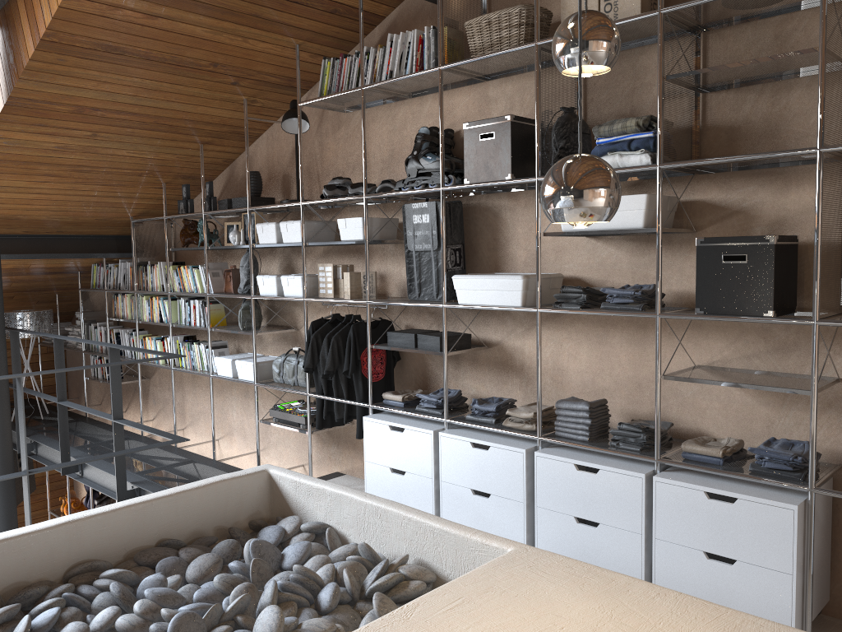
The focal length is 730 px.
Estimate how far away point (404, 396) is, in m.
4.048
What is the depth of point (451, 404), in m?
3.865
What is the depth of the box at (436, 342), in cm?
386.3
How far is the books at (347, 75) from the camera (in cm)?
419.3
